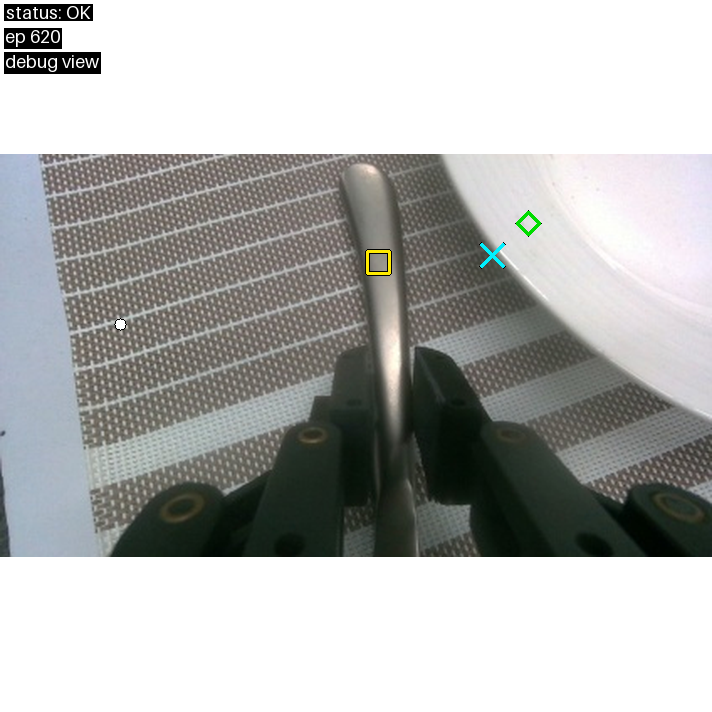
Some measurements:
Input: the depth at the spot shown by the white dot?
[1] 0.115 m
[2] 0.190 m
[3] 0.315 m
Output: 1
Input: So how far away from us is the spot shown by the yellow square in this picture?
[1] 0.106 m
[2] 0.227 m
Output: 1
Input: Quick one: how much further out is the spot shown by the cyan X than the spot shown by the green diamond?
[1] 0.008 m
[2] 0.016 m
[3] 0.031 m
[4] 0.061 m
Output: 3
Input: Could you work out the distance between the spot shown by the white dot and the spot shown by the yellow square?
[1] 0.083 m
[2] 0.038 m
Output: 1
